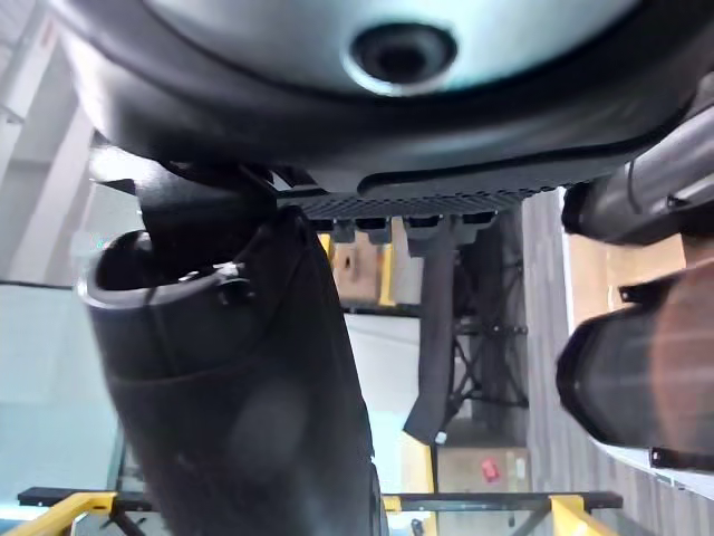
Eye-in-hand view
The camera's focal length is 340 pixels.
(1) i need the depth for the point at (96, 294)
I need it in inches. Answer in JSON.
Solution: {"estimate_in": 1.9}
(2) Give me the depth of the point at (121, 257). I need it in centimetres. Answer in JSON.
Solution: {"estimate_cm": 5.9}
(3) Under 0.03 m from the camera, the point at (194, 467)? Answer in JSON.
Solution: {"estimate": false}
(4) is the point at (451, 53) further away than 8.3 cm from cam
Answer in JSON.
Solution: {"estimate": false}
